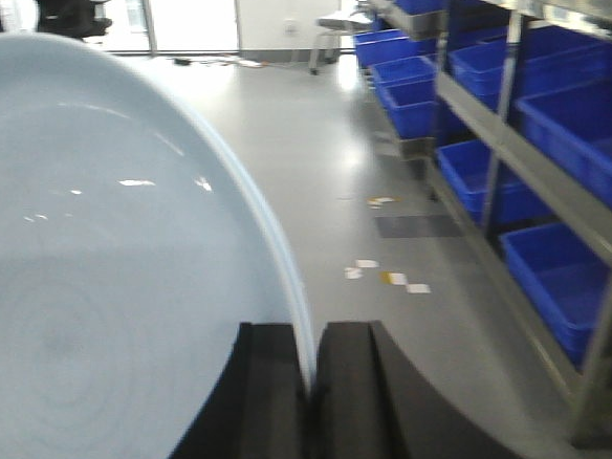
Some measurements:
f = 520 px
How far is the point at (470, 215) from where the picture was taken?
It's roughly 189.5 cm from the lens.
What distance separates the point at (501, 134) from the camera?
Maybe 158.5 cm.
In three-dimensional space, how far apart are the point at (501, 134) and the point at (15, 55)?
~160.6 cm
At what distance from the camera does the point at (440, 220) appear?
Looks like 223.2 cm.
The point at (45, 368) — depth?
Estimated at 15.9 cm.
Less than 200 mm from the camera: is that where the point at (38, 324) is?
yes
